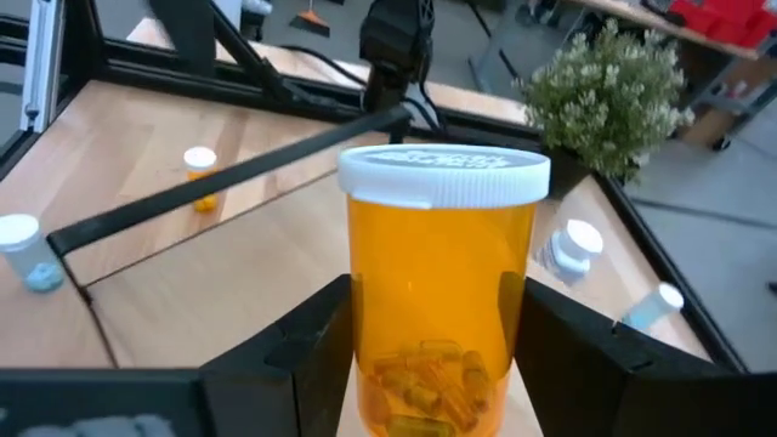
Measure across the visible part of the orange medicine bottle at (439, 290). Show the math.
True size ≈ 3.8 cm
Edge pixels: (352, 290), (522, 290)
Size in the image = 522 − 352 = 170 px
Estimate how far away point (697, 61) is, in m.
2.786
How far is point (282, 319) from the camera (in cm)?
7.5
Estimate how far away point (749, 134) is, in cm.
341.8
